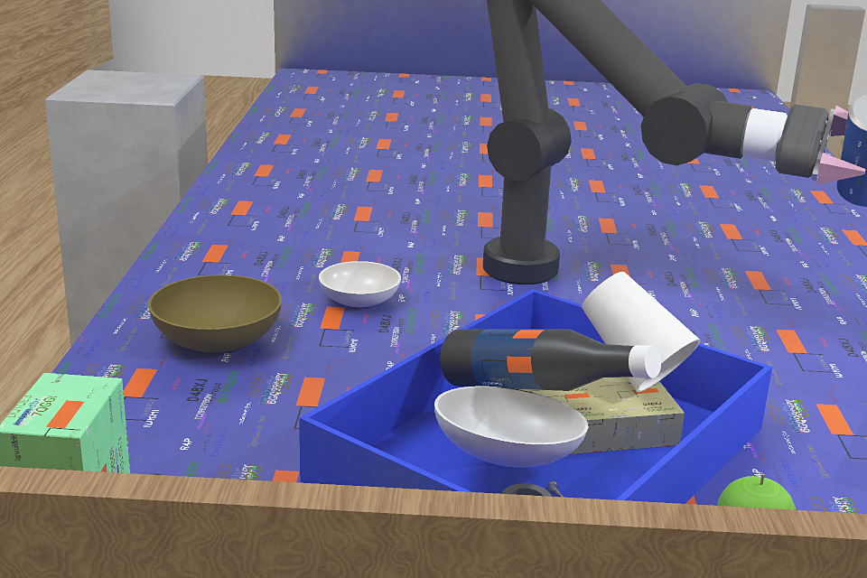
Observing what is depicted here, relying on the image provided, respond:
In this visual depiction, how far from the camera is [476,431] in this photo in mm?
1104

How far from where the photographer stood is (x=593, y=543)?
50.3 centimetres

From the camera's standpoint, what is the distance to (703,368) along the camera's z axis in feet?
4.041

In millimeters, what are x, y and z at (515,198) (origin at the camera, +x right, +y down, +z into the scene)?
(110, -122, 1524)

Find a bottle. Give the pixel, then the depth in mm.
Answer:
(540, 359), 1084 mm

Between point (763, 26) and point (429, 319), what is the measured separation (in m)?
1.516

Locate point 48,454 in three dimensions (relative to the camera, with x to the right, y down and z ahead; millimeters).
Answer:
(-284, 122, 834)

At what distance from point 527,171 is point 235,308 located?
419 mm

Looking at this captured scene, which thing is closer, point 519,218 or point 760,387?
point 760,387

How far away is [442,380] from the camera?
4.044 feet

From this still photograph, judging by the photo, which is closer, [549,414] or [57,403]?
[57,403]

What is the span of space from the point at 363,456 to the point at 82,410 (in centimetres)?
26.4

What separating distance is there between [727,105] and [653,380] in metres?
0.353

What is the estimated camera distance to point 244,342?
1308 mm

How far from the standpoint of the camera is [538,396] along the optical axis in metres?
1.126

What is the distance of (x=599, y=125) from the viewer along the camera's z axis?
2306mm

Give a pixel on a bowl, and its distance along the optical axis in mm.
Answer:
(509, 424), 1121 mm

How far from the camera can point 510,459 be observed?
1007 mm

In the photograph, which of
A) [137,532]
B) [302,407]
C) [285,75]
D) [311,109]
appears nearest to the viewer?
[137,532]
